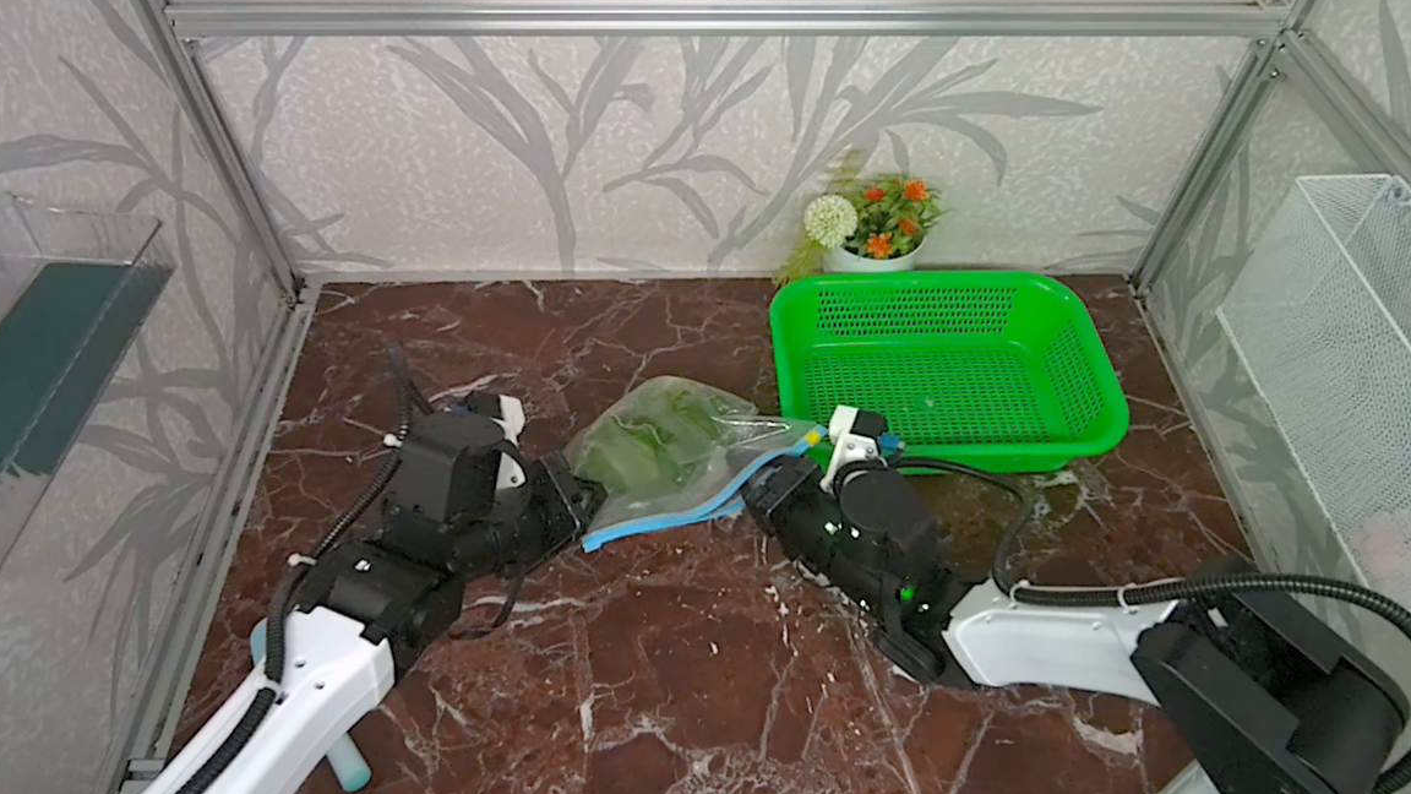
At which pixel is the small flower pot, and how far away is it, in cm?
(883, 226), 109.2 cm
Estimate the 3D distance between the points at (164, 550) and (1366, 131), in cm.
129.6
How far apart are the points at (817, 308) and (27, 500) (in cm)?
80.7
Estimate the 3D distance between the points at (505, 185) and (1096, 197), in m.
0.773
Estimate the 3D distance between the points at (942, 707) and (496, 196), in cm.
79.4
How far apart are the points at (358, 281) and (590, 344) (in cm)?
35.4
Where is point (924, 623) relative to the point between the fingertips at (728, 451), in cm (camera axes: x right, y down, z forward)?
13.6, 10.9, -18.3
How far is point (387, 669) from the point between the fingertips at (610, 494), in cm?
28.4
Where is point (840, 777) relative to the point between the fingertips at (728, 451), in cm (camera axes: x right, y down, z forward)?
10.2, 29.5, -2.9
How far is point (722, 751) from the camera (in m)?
0.842
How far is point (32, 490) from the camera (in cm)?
63.7
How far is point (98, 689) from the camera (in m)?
0.883
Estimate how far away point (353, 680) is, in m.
0.512
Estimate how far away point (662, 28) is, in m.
0.998
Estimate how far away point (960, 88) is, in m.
1.059
